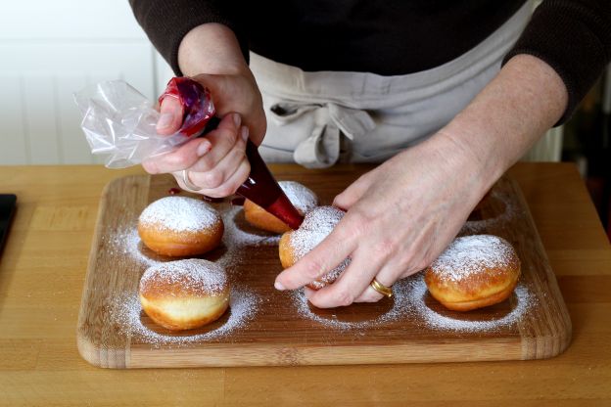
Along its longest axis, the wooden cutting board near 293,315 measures 39.9 centimetres.
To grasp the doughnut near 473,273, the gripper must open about 7.8 centimetres.
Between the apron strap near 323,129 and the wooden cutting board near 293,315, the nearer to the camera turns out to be the wooden cutting board.
